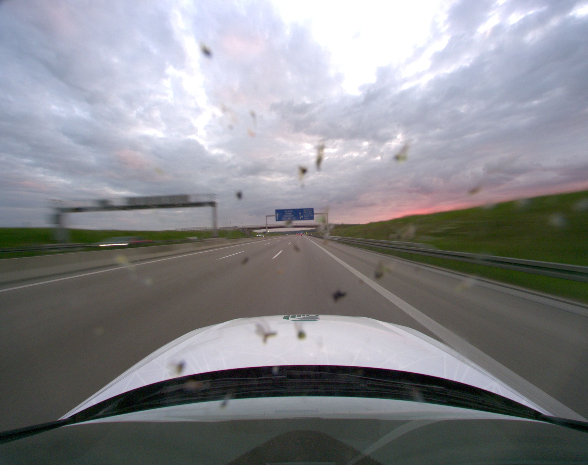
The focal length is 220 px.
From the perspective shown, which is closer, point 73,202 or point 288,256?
point 288,256

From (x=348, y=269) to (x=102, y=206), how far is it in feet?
112

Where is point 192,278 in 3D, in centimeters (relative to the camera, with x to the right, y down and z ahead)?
(-372, 166, 777)

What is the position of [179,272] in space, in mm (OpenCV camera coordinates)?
(-5073, 1725, 9378)

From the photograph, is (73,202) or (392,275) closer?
(392,275)

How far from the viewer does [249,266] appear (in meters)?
10.5

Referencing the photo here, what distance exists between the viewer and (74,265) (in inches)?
388

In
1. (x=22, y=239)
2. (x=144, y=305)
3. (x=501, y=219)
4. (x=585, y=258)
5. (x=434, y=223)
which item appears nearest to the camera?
(x=144, y=305)

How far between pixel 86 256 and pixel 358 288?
12620 mm

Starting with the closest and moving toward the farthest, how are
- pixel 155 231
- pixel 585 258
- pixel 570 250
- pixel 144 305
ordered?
pixel 144 305 → pixel 585 258 → pixel 570 250 → pixel 155 231

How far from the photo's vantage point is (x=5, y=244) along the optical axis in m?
24.4

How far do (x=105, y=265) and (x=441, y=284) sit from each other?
1488 centimetres

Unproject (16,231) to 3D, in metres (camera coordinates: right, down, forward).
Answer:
(-34.76, 0.06, 27.15)

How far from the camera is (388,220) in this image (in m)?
32.8

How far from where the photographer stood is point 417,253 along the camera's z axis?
33.9 ft

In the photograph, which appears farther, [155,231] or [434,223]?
[155,231]

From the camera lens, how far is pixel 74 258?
996 centimetres

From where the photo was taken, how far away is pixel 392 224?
2755 cm

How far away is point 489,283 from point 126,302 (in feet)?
31.4

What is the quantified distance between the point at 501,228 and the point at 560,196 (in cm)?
289

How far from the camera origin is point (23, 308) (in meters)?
4.89

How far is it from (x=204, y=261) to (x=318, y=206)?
62396 mm

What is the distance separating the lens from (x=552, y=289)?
521 cm
